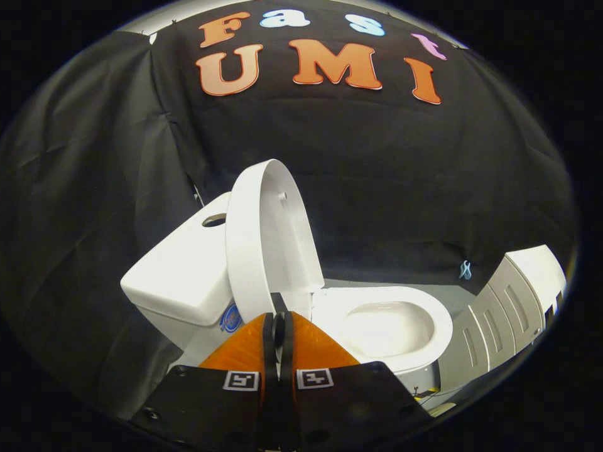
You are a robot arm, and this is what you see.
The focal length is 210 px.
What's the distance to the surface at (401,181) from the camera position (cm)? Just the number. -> 88.4
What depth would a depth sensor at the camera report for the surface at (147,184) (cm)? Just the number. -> 77.1
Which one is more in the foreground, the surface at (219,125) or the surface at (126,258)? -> surface at (126,258)
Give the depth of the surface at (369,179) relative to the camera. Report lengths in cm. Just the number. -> 90.9
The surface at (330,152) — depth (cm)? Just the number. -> 87.0
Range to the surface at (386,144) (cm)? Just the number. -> 80.7
